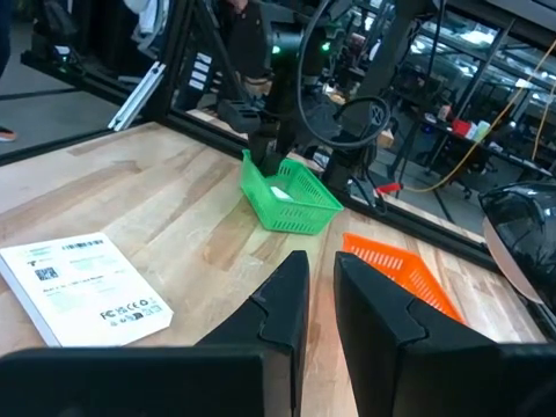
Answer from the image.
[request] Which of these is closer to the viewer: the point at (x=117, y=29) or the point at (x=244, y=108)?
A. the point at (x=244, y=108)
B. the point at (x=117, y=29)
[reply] A
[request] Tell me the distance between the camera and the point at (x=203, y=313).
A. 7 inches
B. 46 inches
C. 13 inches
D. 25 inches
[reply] C
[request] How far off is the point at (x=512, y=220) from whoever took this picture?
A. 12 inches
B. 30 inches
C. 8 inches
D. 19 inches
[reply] A
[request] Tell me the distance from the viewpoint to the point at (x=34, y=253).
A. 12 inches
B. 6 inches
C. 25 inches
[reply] A
